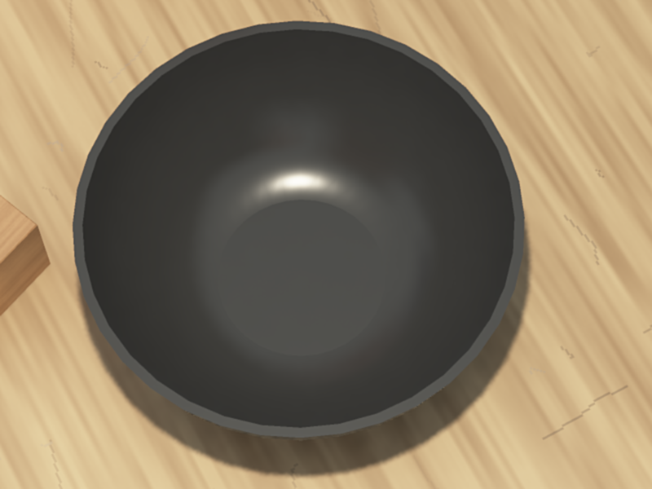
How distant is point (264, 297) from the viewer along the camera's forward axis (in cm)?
69.7

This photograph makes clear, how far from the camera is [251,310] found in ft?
2.283

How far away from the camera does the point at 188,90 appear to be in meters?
0.689

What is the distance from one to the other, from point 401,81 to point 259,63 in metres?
0.045

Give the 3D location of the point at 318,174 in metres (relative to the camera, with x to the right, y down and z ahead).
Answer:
(-0.002, -0.023, 0.712)

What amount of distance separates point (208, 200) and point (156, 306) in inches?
1.66

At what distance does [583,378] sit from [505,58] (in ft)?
0.373

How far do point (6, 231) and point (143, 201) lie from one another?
0.045m

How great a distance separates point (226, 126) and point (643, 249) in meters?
0.139

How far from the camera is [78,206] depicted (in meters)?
0.661

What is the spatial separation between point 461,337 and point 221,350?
0.253ft

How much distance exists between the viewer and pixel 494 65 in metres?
0.732

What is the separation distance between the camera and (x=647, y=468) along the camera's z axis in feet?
2.228

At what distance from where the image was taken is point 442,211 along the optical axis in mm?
695

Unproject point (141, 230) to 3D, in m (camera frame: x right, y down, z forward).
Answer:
(-0.058, -0.004, 0.691)

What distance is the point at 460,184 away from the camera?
68.9 centimetres

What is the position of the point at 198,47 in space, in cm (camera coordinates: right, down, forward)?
(-3.9, -6.0, 68.1)

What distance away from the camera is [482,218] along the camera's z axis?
68.1 cm
